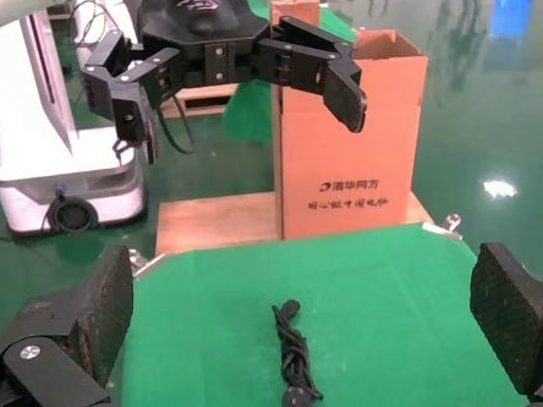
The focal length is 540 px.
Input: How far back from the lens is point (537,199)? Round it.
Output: 211 centimeters
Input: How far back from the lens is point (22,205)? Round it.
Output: 216 centimeters
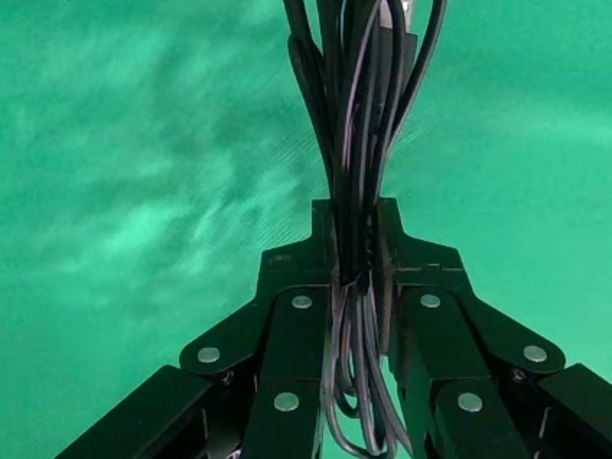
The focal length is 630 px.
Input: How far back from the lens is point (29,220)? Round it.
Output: 22 centimeters
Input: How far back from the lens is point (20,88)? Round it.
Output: 20 centimeters
